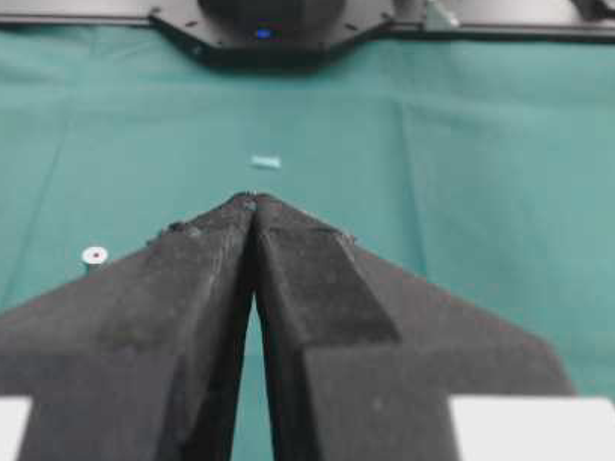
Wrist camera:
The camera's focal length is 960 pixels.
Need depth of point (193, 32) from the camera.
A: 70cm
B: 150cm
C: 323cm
A
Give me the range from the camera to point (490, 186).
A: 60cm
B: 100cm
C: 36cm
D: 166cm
A
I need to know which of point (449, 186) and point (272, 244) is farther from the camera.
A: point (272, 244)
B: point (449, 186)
B
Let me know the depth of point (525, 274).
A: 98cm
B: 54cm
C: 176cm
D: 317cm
B
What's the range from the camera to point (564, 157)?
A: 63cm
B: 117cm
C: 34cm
A
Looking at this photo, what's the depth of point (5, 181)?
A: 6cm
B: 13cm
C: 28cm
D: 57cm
D
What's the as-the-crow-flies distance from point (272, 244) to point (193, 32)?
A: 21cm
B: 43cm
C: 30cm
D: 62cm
D
